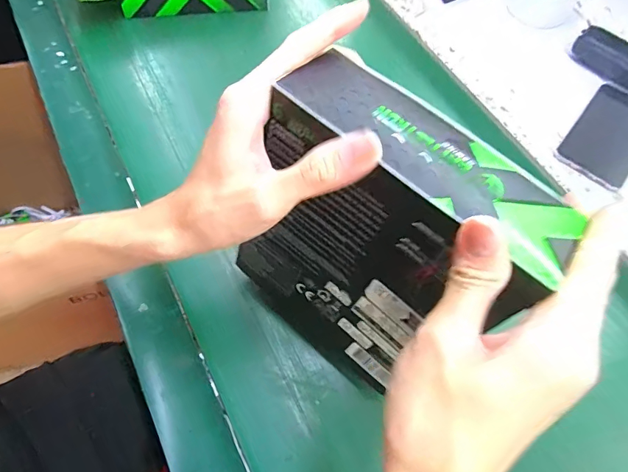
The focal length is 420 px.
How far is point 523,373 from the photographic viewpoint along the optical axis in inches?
6.74

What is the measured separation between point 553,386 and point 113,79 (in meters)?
0.570

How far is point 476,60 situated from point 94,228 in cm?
49.9

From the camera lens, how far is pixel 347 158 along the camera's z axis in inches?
7.64

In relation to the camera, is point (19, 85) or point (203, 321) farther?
point (19, 85)

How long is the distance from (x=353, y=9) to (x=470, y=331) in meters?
0.167

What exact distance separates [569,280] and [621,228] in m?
0.335

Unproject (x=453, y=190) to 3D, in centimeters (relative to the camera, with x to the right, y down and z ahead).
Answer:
(6.2, -2.0, 19.5)

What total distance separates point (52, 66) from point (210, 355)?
0.375m

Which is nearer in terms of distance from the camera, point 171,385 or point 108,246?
point 108,246

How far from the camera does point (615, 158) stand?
491mm

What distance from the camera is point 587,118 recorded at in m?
0.518

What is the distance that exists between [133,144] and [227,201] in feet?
1.356

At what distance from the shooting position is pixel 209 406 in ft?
1.068

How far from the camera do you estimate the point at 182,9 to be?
525 mm

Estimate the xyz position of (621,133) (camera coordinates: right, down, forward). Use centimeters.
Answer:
(34.9, -11.7, 51.1)

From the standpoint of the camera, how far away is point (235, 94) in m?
0.213

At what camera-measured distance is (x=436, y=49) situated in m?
0.548

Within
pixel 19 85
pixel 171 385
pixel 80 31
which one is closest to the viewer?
pixel 171 385

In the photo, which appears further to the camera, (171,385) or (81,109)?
(81,109)

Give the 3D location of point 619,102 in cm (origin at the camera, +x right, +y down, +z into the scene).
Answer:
(36.5, -16.1, 53.7)

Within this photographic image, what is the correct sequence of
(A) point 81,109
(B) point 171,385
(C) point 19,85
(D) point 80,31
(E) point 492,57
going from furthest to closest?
1. (C) point 19,85
2. (E) point 492,57
3. (D) point 80,31
4. (A) point 81,109
5. (B) point 171,385

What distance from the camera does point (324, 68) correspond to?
224mm
